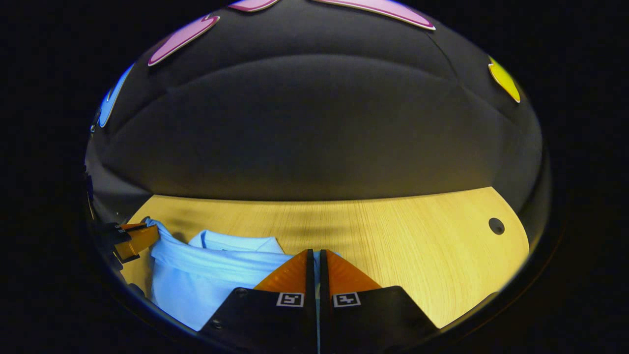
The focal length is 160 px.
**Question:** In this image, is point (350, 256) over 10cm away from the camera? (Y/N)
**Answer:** Y

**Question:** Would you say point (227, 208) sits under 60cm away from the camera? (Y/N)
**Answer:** Y

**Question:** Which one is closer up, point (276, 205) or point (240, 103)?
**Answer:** That would be point (240, 103).

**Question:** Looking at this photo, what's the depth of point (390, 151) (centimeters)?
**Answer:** Its depth is about 19.6cm.

